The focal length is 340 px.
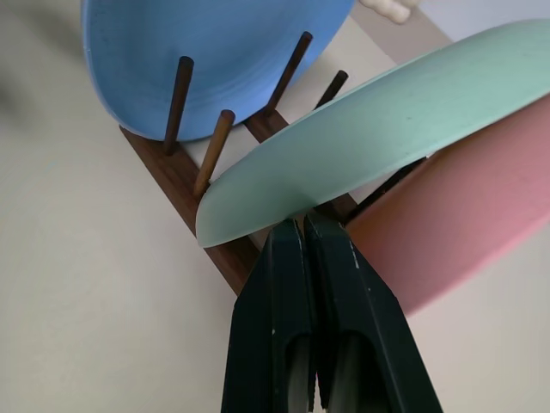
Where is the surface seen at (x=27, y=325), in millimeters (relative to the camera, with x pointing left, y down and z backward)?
(130, 64, -180)

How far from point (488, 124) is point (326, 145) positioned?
0.043m

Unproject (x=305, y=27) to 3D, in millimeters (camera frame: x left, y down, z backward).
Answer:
(-27, -138, -260)

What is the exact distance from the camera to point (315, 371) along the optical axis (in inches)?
2.62

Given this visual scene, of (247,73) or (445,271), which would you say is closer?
(445,271)

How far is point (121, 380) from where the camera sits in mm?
183

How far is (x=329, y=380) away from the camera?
2.63 inches

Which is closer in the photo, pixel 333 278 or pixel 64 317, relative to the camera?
pixel 333 278

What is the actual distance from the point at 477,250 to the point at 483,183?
0.75 inches

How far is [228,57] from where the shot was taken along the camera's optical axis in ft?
0.790

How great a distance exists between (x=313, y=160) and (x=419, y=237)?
3.8 centimetres

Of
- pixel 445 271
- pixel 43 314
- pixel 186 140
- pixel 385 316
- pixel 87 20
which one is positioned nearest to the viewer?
pixel 385 316

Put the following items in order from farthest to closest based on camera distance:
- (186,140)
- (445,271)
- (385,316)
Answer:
(186,140)
(445,271)
(385,316)

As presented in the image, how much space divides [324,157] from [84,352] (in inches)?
6.80

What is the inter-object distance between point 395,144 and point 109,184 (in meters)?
0.207

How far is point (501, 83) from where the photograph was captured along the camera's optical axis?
0.092m

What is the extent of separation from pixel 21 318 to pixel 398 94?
211mm

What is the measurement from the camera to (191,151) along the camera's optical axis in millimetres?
263

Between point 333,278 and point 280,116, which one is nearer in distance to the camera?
point 333,278

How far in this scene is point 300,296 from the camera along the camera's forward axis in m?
0.063

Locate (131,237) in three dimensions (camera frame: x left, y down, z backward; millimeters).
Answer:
(92, 20, -225)

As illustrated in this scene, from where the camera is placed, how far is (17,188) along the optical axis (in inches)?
8.28

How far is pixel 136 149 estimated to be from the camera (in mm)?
242
